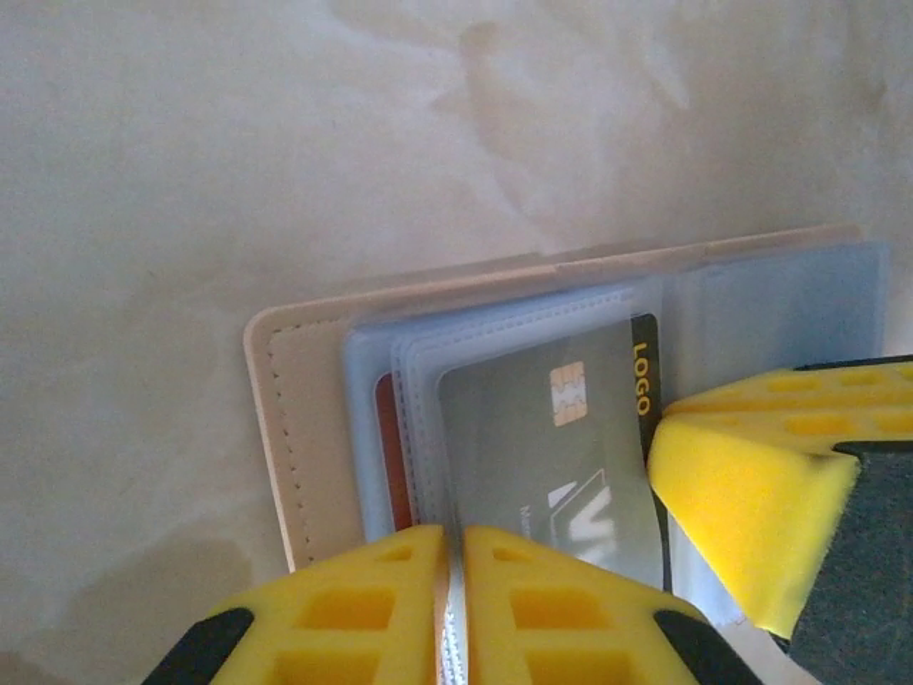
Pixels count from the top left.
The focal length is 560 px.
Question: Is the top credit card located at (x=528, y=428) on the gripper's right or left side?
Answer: The answer is right.

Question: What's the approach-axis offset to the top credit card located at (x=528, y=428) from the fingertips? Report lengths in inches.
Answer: Looks like 0.7 inches.

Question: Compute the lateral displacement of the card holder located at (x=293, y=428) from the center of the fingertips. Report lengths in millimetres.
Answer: Roughly 26 millimetres to the left for the card holder located at (x=293, y=428).

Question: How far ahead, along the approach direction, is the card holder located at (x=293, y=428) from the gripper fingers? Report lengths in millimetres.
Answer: Close to 6 millimetres.

